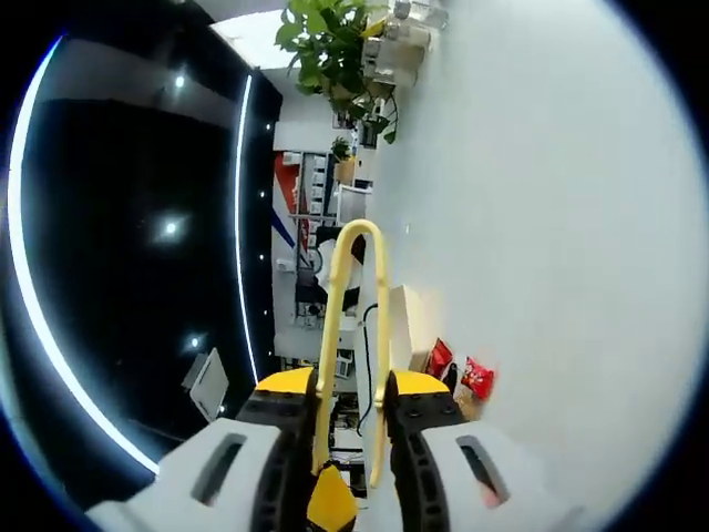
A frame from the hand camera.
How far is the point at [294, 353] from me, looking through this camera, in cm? Looks like 591.7 cm.
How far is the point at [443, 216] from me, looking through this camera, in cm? About 29.3 cm from the camera.
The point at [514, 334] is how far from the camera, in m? That's 0.142 m.
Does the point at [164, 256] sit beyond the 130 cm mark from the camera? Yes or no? yes
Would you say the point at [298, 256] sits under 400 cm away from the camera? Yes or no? no
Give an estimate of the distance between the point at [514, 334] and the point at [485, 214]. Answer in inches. It's about 4.6 in.
